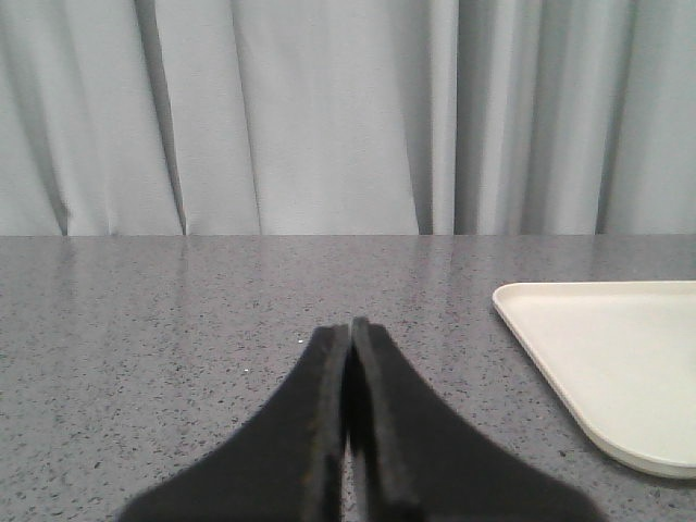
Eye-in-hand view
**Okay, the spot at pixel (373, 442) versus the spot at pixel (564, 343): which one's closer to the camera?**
spot at pixel (373, 442)

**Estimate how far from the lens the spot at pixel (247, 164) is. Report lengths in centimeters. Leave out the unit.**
61.0

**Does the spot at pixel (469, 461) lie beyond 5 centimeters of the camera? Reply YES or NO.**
YES.

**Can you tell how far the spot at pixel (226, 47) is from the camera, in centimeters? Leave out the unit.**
57.2

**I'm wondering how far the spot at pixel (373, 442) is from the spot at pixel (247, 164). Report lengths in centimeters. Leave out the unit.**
55.9

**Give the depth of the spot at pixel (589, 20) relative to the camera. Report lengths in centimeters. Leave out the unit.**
58.3

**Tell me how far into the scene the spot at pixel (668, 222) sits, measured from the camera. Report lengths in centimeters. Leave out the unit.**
65.2

